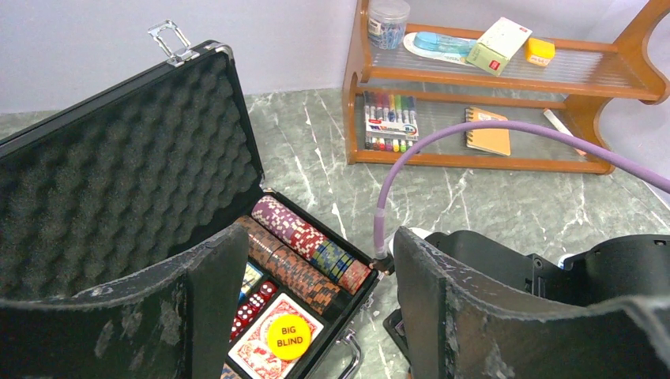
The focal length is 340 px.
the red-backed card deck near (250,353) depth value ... 0.38 meters
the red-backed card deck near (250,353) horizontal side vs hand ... left
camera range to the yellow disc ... 0.38 meters
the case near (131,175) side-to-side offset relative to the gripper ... 0.19 meters to the left
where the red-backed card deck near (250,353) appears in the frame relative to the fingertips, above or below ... below
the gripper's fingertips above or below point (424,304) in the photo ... above
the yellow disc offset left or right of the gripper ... 0.04 meters to the left
